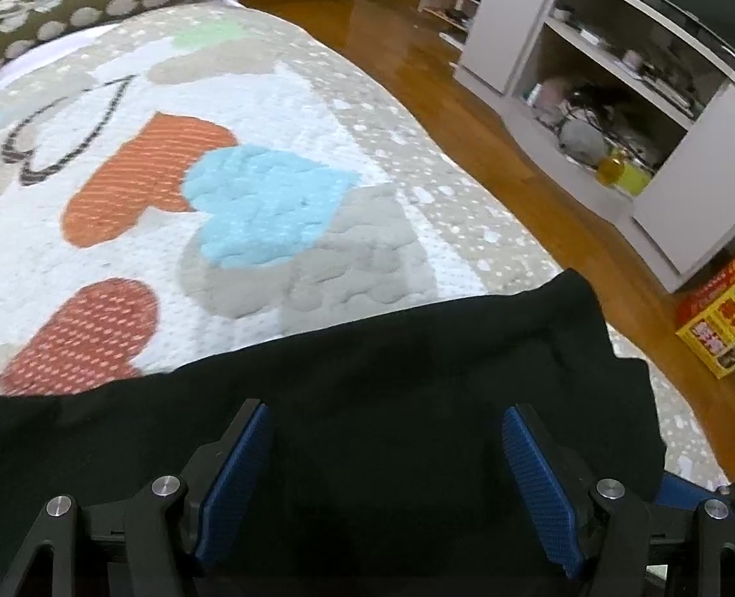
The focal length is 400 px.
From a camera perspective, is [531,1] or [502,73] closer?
[531,1]

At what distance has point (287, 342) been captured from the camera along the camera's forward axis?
0.145 m

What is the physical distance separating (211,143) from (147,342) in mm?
131

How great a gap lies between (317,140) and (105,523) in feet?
0.749

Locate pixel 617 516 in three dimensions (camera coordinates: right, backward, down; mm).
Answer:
(48, -57, 42)

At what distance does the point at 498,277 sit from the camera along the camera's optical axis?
21.3 centimetres

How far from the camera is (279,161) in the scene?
0.722ft

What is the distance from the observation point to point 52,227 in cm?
17.5

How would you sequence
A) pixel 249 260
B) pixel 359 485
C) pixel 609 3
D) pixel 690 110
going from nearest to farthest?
pixel 359 485 → pixel 249 260 → pixel 690 110 → pixel 609 3

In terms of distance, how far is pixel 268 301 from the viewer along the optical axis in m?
0.175

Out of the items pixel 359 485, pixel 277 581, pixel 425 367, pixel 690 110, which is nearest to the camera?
pixel 277 581

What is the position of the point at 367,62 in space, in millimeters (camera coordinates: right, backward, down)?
(-10, -1510, -1019)

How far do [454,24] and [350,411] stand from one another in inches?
84.62

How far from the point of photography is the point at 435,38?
1825 millimetres

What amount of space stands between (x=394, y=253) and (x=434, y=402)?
84mm

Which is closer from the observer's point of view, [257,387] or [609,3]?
[257,387]

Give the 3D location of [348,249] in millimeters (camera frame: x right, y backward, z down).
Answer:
(-10, -200, -25)

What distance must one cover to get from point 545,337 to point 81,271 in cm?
22.9

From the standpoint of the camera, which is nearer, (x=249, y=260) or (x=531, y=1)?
(x=249, y=260)

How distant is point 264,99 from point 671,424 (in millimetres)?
348

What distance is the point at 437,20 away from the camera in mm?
1843

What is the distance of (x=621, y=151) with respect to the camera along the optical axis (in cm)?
103.8

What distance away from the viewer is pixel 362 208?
21.5cm
